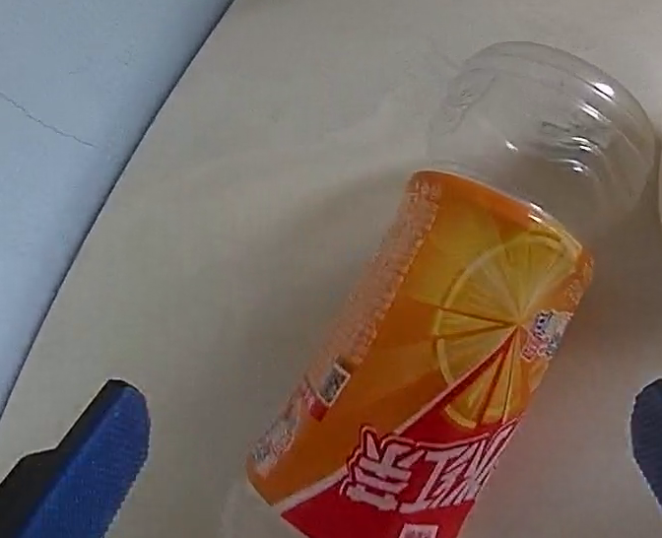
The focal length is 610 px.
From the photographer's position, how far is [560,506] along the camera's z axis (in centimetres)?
17.3

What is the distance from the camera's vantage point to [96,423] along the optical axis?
0.097 m

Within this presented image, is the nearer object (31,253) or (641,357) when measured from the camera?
(641,357)

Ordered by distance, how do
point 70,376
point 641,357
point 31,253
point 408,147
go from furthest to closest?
point 31,253, point 70,376, point 408,147, point 641,357

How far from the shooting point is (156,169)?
29.5 centimetres

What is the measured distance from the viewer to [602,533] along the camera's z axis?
0.539 feet

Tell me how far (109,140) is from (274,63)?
11.1 cm

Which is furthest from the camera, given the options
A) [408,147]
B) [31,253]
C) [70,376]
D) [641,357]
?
[31,253]

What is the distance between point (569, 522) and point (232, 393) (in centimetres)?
13.7

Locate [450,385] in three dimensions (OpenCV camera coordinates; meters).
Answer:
(0.029, 0.029, 0.145)

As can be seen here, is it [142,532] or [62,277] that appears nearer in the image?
[142,532]

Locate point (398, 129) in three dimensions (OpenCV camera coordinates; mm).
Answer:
(27, -55, 236)

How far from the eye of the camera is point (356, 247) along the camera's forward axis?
0.757ft

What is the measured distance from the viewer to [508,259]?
5.64 inches

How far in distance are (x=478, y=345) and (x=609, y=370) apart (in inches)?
2.50

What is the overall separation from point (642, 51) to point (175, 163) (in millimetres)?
217

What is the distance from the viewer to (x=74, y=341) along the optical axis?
0.291 m

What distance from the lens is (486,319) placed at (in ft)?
0.473

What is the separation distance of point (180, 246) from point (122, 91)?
0.404ft

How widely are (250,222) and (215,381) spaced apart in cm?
6.9

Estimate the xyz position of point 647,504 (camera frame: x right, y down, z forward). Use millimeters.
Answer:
(96, 76, 160)

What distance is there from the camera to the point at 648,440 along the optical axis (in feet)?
0.319

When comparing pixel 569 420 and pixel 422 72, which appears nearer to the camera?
pixel 569 420
